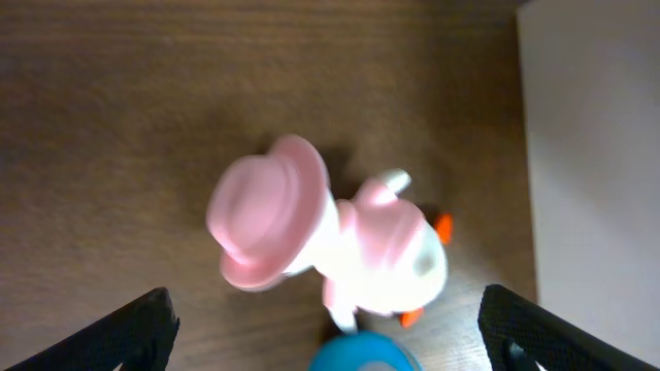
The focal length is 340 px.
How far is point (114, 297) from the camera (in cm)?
16.4
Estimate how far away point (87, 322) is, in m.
0.162
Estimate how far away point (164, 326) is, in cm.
9.0
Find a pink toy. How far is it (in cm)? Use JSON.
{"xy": [365, 238], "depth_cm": 14.2}
